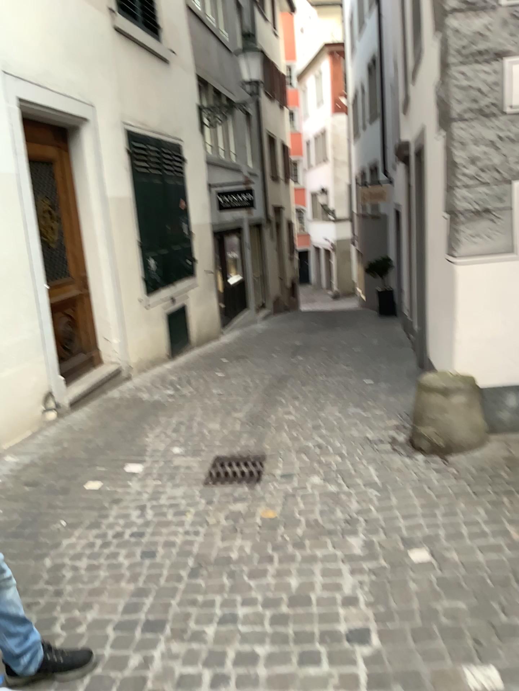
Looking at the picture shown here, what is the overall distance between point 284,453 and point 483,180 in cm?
221

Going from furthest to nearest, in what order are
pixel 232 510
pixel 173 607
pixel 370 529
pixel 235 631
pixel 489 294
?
pixel 489 294 → pixel 232 510 → pixel 370 529 → pixel 173 607 → pixel 235 631

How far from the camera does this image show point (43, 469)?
4.03 metres

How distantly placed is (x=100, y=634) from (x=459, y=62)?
352cm

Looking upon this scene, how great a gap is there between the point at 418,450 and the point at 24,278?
337 cm

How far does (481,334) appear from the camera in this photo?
12.1ft

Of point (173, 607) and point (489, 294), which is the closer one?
point (173, 607)

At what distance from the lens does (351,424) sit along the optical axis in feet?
14.8

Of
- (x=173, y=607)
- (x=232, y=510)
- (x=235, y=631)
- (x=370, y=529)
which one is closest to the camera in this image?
(x=235, y=631)

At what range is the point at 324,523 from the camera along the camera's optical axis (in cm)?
298

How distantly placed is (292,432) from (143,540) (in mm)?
1742

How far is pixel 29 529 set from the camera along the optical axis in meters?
3.20

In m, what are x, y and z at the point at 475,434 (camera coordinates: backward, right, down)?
(-3.66, 1.37, 0.58)

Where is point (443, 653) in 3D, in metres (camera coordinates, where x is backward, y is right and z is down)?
(-1.99, 0.63, 1.08)

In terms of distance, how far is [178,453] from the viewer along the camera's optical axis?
4.23 meters

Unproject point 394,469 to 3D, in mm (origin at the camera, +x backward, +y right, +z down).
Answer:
(-3545, 827, 780)

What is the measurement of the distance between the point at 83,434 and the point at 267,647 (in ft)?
9.87

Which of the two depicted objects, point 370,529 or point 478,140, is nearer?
point 370,529

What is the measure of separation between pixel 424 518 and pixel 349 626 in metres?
0.90

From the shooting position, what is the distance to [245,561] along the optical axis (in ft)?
8.89

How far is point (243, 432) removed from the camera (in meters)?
4.59

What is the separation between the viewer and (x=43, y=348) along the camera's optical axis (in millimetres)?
4922
